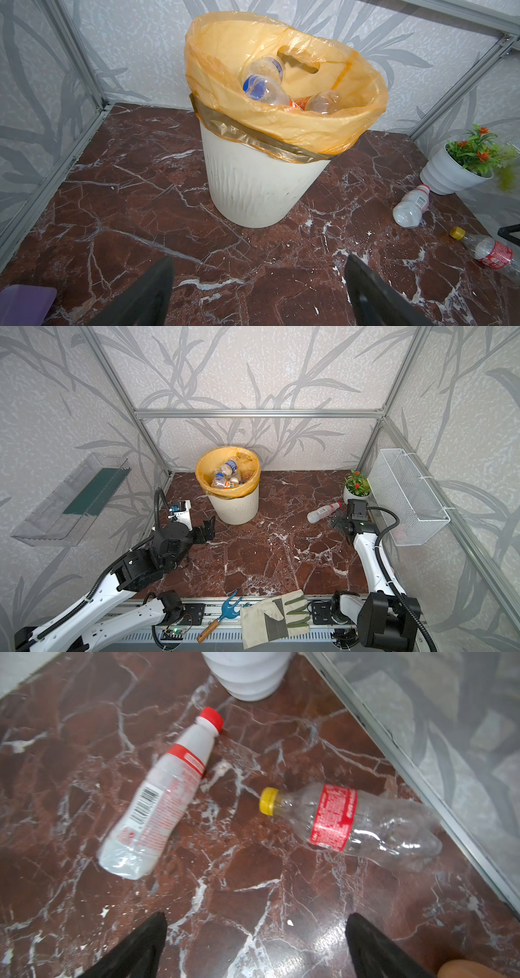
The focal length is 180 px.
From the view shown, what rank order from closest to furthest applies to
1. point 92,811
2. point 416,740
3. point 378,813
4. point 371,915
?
point 378,813, point 371,915, point 416,740, point 92,811

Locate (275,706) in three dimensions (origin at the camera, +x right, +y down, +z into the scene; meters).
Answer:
(0.029, -0.138, 0.248)

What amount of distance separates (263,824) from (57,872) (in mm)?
301

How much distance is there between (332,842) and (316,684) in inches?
7.86

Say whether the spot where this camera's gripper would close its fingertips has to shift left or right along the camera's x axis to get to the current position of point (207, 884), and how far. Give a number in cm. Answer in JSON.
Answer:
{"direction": "left", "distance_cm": 5.9}

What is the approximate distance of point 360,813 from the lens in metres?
0.161

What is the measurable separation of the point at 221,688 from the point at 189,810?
169 millimetres

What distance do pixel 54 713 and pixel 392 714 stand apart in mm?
512

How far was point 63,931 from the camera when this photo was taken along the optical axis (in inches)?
9.77

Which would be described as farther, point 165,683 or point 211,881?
point 165,683

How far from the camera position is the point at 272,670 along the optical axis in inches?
8.04

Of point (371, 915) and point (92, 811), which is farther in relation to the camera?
point (92, 811)

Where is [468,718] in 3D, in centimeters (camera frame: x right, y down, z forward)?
(21.4, -9.1, 18.2)

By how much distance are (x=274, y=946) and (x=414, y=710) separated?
0.312 metres

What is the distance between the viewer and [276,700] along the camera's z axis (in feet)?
0.815

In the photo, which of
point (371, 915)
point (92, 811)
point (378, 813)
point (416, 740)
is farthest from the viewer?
point (92, 811)

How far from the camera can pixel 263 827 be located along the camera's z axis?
0.754ft

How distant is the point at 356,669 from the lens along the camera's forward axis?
254 millimetres

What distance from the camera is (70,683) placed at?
29.9 cm

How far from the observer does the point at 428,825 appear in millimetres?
149

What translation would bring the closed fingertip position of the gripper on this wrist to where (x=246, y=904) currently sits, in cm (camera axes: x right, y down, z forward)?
(-1.0, 4.9, 12.6)

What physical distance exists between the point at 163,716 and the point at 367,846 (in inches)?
11.96

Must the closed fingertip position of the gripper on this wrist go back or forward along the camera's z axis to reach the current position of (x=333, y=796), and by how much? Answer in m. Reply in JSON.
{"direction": "forward", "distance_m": 0.076}

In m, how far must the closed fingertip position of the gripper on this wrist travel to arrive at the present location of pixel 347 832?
0.113

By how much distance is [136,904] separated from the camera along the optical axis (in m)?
0.239

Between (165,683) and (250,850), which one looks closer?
(250,850)

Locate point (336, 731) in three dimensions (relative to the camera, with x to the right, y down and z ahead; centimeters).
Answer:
(10.6, -9.9, 23.3)
